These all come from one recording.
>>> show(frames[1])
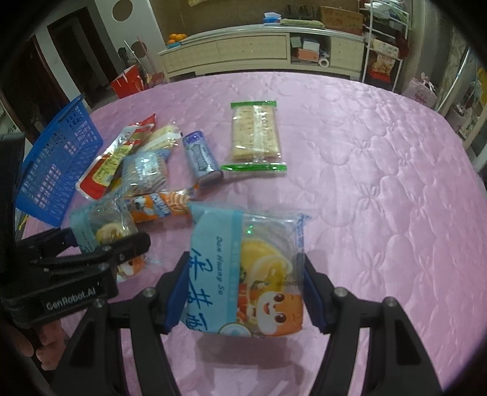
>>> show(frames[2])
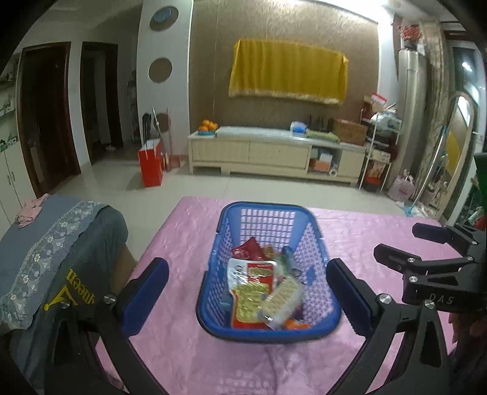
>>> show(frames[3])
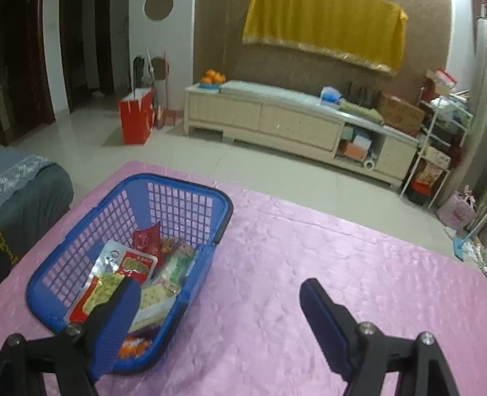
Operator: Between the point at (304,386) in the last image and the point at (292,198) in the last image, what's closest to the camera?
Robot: the point at (304,386) in the last image
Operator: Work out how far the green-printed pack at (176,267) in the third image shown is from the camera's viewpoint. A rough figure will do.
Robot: about 323 mm
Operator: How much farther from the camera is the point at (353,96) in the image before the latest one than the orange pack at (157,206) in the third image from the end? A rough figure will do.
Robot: 1347 mm
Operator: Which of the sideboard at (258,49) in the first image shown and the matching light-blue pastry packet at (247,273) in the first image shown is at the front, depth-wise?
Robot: the matching light-blue pastry packet
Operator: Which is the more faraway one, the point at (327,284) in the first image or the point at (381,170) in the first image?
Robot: the point at (381,170) in the first image
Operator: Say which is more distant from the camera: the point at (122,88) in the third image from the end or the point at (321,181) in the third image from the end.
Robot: the point at (122,88) in the third image from the end
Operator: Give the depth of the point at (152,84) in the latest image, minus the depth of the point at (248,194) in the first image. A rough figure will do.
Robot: 1646 mm
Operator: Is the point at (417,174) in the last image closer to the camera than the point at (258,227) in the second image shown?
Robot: no
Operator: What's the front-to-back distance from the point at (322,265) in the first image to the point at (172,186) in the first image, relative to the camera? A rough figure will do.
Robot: about 65 mm
